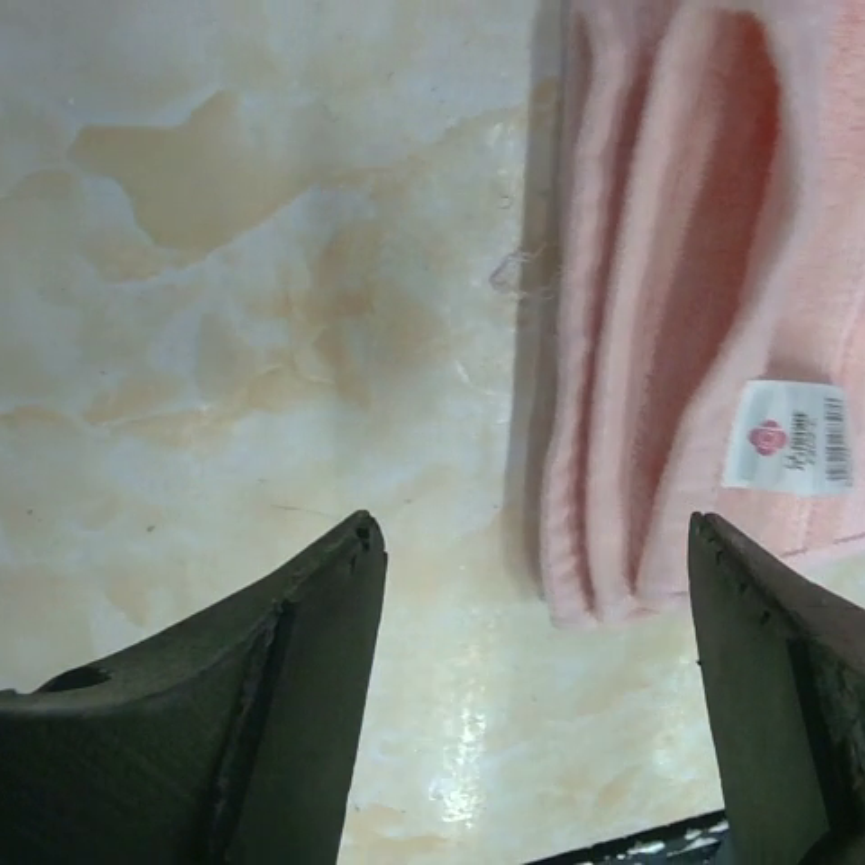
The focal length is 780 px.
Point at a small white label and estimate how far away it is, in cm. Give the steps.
Position in the image: (790, 449)
Opposite edges: (786, 490), (792, 382)
Size in pixels = sqrt((792 - 786)^2 + (490 - 382)^2) = 108 px
True size: about 2.9 cm
Distance from the camera = focal length * true size / size in pixels = 780 * 2.9 / 108 = 20.9 cm
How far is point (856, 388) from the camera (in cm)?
23.2
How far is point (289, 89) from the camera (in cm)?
15.6
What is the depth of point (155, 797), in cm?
6.0
